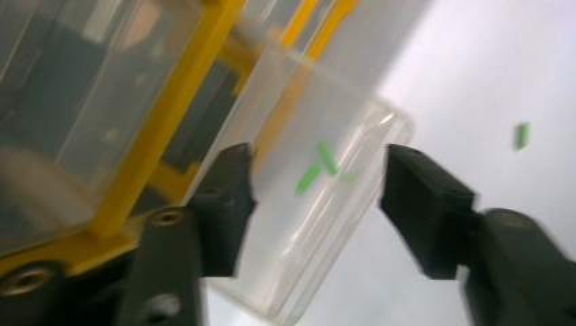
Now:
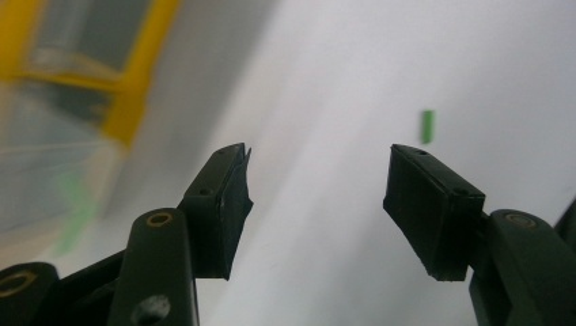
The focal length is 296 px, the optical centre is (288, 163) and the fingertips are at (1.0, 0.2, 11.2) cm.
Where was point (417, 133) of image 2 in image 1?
[513, 140]
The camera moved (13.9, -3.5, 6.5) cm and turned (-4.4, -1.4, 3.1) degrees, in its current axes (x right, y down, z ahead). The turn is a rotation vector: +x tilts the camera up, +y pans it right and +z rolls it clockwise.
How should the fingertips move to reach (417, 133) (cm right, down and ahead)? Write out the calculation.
In image 1: (513, 140)
Lens distortion: small
With the camera's turn undone = (513, 140) rotated by (4.4, 1.4, -3.1) degrees = (525, 104)
Parallax in x = 525 - 417 = 108 px
Pixels from centre = 525 - 288 = 237 px
Depth = (focal length * move right - pixels from centre * move ahead) / parallax = (296 * 13.9 - 237 * 6.5) / 108 = (4114.4 - 1540.5) / 108 = 2573.9 / 108 = 23.8 cm
Right of the camera = (x - centre x) * depth / focal length = (417 - 288) * 23.8 / 296 = 10.4 cm
Down from the camera = (y - centre y) * depth / focal length = (133 - 163) * 23.8 / 296 = -2.4 cm
Offset = (right, down, depth) - fingertips = (10.4, -2.4, 23.8) - (1.0, 0.2, 11.2) = (9.4, -2.6, 12.6) cm
Between the fingers? no
